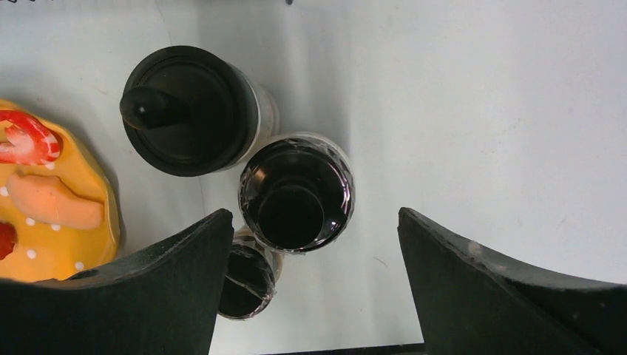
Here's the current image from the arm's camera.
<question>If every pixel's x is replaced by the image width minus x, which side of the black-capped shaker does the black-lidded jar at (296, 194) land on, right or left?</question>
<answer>left</answer>
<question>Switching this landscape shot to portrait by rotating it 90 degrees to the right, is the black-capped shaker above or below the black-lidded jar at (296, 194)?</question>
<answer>above</answer>
